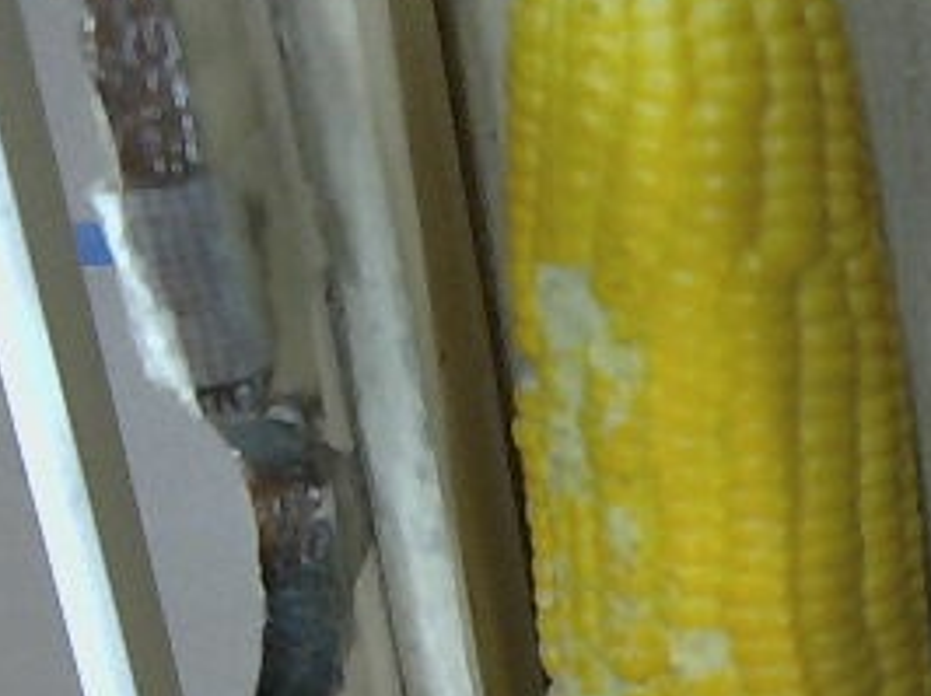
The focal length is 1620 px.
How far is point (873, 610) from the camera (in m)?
0.187
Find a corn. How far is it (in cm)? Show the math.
Location: (712, 407)
Opposite edges: (527, 353), (892, 310)
Span in the image = √((892 − 527)² + (353 − 310)²) = 368 px
Actual span ≈ 4.1 cm
Distance from the camera = focal length × actual span / span in the image = 1620 × 4.1 / 368 = 18.0 cm
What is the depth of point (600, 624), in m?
0.187
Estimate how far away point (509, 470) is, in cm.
19.5
